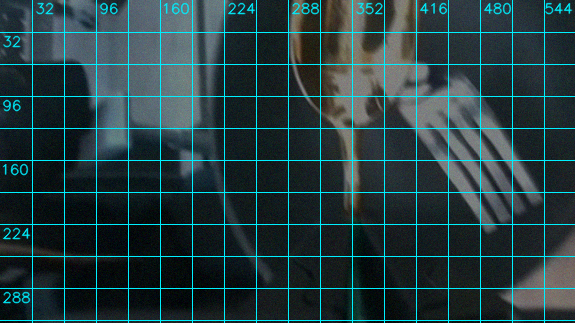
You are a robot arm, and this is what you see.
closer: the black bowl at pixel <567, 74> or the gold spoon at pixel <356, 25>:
gold spoon
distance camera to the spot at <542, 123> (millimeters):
144
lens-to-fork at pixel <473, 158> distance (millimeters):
165
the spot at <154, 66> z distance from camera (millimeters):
2234
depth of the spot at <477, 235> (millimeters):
161
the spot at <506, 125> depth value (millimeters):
155
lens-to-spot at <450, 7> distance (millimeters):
169
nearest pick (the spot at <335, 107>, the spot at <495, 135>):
spot at <335, 107>
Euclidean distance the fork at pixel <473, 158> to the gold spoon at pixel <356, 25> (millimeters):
89
